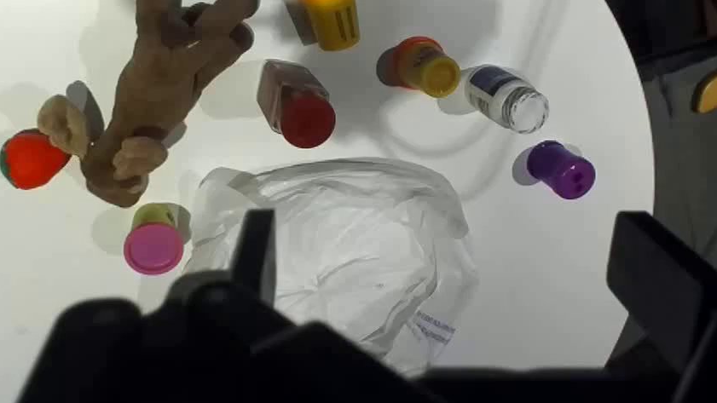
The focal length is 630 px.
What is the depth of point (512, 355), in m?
0.786
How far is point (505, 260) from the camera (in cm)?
72.2
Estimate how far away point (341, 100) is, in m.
0.595
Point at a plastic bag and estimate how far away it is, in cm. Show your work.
Position in the image: (376, 271)
Edge pixels: (209, 174), (470, 296)
Apparent size = √((470 - 209)² + (296 - 174)²) = 288 px
True size ≈ 30.5 cm
Depth = focal length × true size / apparent size = 630 × 30.5 / 288 = 66.7 cm
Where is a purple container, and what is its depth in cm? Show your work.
Position in the image: (557, 166)
Edge pixels: (531, 150), (589, 188)
Apparent size = √((589 - 531)² + (188 - 150)²) = 69 px
True size ≈ 7.2 cm
Depth = focal length × true size / apparent size = 630 × 7.2 / 69 = 65.7 cm
